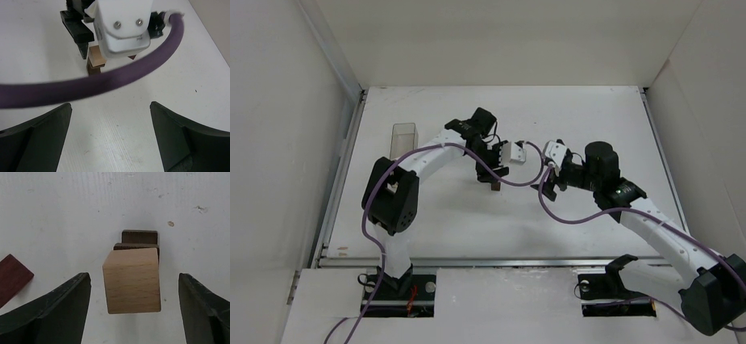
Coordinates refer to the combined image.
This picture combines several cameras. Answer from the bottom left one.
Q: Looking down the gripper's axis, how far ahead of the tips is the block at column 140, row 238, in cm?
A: Around 5.9 centimeters.
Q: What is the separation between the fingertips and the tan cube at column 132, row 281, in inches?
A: Around 0.5 inches.
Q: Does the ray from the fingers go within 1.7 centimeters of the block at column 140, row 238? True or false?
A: False.
